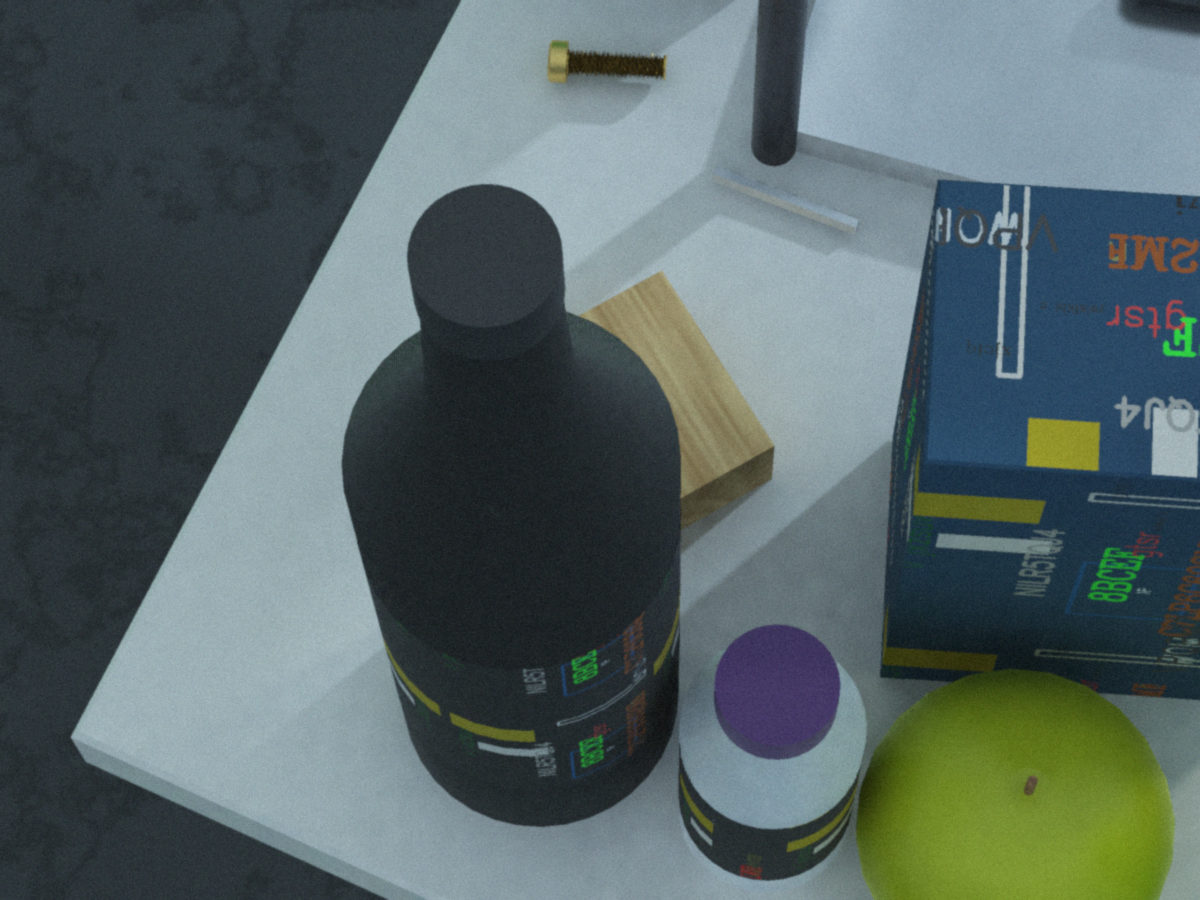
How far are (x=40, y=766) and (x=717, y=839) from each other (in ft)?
2.64

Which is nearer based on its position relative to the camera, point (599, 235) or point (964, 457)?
point (964, 457)

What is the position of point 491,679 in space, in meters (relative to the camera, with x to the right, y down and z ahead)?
(-0.025, 0.053, 0.791)

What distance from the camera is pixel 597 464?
2.380 ft

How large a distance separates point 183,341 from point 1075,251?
0.96m

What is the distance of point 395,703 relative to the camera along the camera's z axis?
3.068 ft

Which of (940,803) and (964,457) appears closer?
(964,457)

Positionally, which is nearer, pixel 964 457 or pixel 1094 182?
pixel 964 457

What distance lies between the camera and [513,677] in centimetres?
78.8

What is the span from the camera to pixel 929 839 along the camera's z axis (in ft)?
2.79

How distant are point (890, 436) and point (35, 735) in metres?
0.77

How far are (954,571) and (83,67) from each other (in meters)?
1.00

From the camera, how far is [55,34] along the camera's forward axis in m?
1.76

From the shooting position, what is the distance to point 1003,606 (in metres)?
0.87

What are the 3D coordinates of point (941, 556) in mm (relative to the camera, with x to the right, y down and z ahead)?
(84, 26, 833)

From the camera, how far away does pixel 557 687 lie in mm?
799

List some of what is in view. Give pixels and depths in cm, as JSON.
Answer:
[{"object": "bolt", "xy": [600, 64], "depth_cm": 99.2}]

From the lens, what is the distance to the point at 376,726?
933 millimetres
